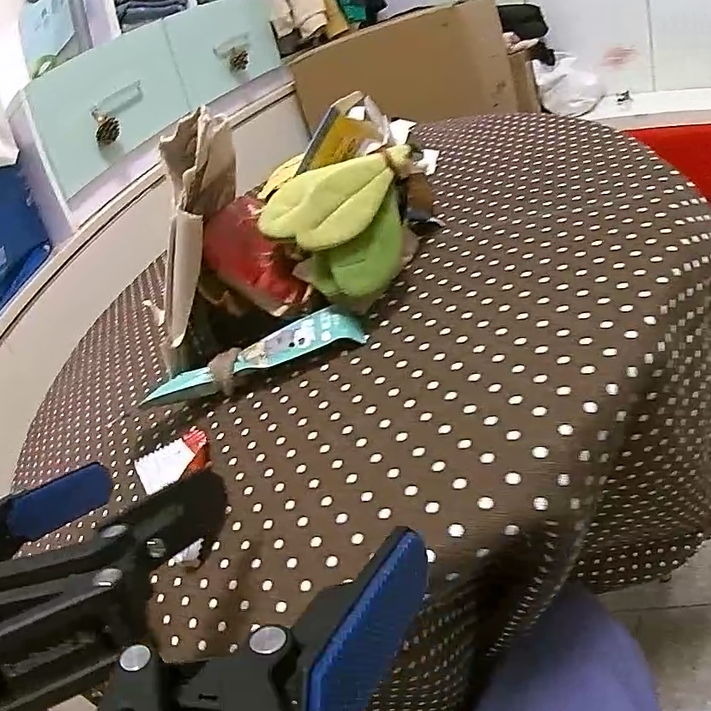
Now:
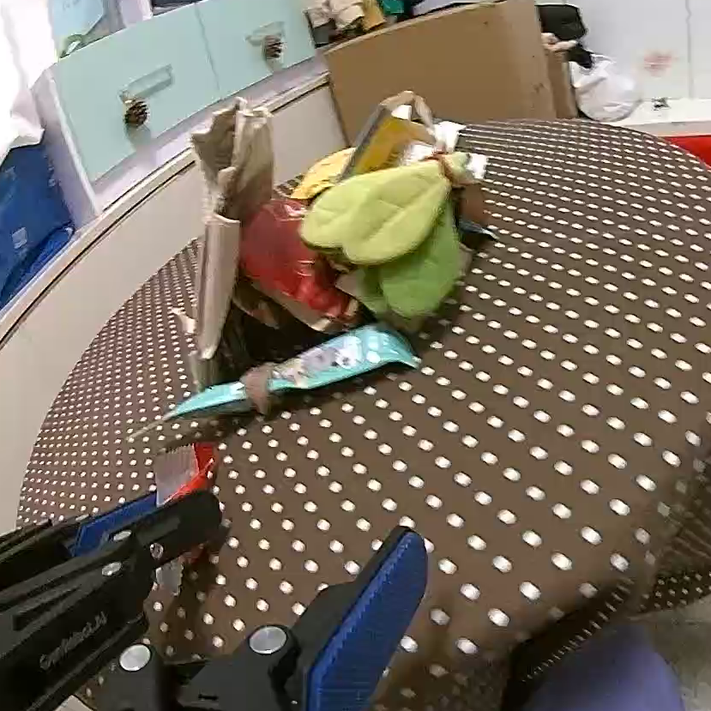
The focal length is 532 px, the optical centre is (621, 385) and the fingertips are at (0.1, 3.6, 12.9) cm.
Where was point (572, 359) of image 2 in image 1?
[506, 326]
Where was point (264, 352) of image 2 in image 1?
[230, 339]
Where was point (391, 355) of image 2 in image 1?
[342, 333]
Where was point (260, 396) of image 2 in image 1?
[225, 378]
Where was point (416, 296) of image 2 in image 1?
[363, 276]
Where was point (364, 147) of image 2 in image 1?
[317, 146]
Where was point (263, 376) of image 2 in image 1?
[228, 360]
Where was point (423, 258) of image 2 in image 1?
[369, 242]
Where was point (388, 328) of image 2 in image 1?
[340, 309]
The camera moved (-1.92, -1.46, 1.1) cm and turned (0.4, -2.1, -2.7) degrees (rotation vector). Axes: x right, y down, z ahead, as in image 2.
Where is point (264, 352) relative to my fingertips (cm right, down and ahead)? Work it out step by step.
In image 1: (230, 339)
Lens distortion: too large to triangulate
Depth by eye ≈ 21.6 cm
Right of the camera ≈ -17.4 cm
Down from the camera ≈ -1.6 cm
Offset = (right, down, depth) − fingertips = (-17.4, -1.6, 21.6) − (0.1, 3.6, 12.9) = (-17.5, -5.2, 8.7) cm
Would closing now pinch that exact spot? no
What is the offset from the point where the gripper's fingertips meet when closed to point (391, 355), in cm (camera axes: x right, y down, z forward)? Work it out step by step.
In image 1: (342, 333)
Lens distortion: too large to triangulate
Depth by eye ≈ 20.2 cm
Right of the camera ≈ -9.4 cm
Down from the camera ≈ -1.2 cm
Offset = (right, down, depth) − fingertips = (-9.4, -1.2, 20.2) − (0.1, 3.6, 12.9) = (-9.5, -4.8, 7.3) cm
Would closing now pinch that exact spot? no
